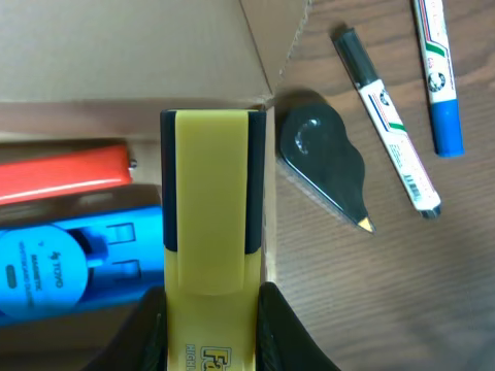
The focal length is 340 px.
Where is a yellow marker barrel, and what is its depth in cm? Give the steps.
Position in the image: (213, 139)
Opposite edges: (164, 240), (261, 240)
Span in the image = 261 - 164 = 97 px
True span ≈ 2.2 cm
Distance = focal length * true span / span in the image = 340 * 2.2 / 97 = 7.7 cm
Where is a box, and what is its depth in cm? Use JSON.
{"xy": [2, 71], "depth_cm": 11.6}
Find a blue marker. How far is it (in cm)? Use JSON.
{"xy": [435, 51], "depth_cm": 22.0}
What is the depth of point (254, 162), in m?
0.073
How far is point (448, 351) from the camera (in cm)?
24.3
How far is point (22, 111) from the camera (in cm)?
12.4
